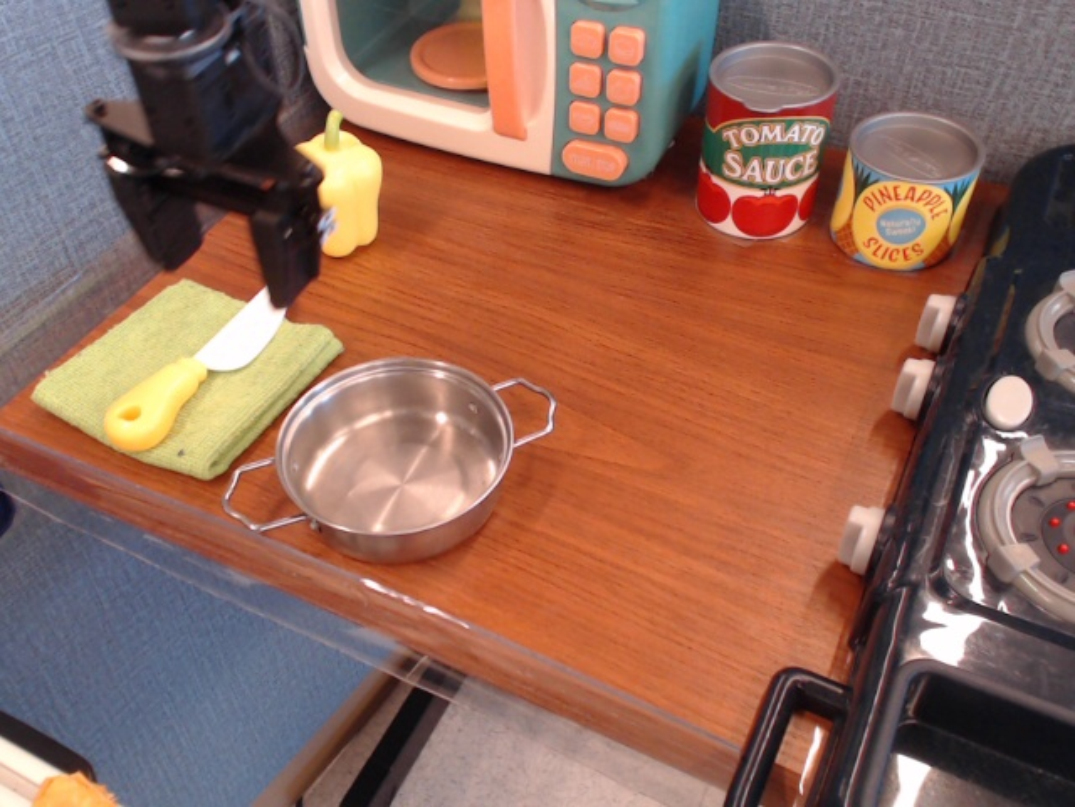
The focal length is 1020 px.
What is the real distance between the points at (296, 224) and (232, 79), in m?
0.06
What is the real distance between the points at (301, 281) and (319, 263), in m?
0.01
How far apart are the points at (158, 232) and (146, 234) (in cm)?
0.5
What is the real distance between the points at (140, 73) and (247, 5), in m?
0.04
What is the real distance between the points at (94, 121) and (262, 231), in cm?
7.9
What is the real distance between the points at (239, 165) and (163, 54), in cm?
4.7
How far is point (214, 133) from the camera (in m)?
0.36
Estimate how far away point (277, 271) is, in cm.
39.2
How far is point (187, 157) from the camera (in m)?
0.37
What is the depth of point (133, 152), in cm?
39.2
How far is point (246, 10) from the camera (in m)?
0.36
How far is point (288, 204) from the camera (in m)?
0.38
